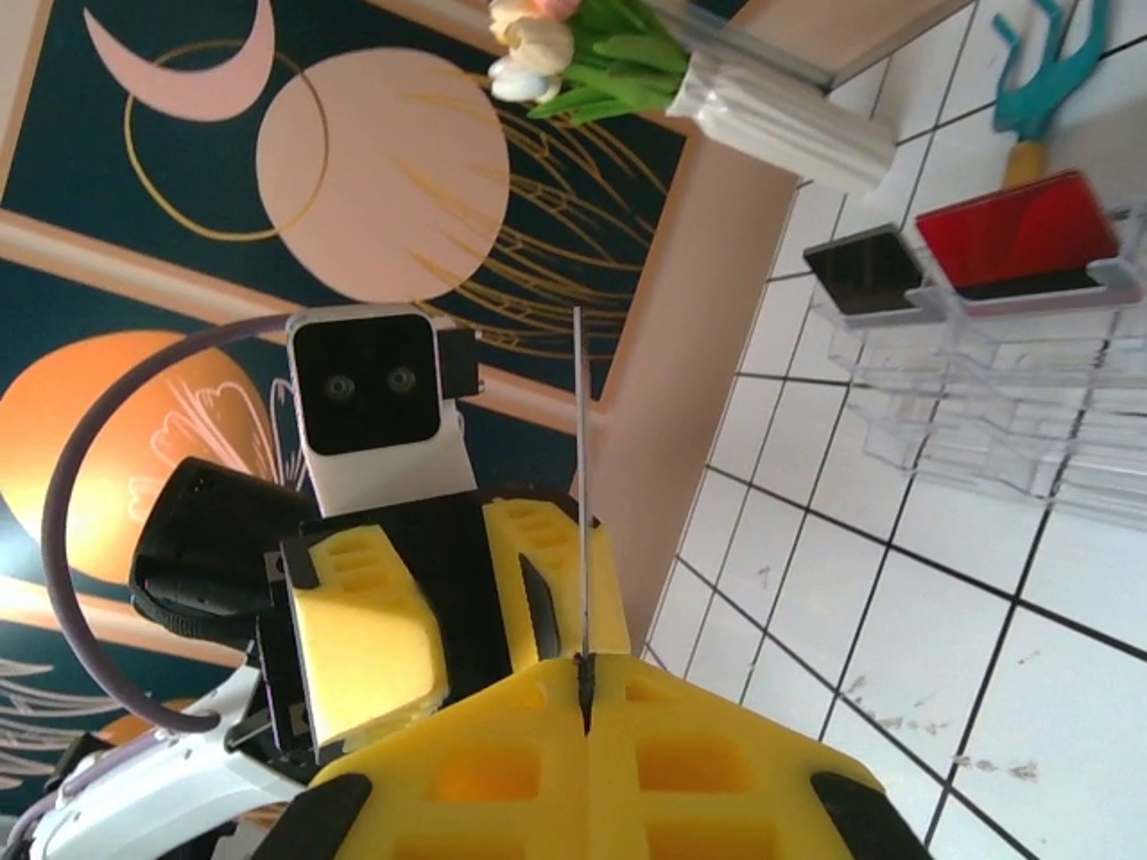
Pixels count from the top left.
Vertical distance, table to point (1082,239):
9.5 cm.
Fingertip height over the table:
27.3 cm.
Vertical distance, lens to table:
30.6 cm.
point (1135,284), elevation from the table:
7.9 cm.
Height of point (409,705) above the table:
28.9 cm.
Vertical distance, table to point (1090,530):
0.0 cm.
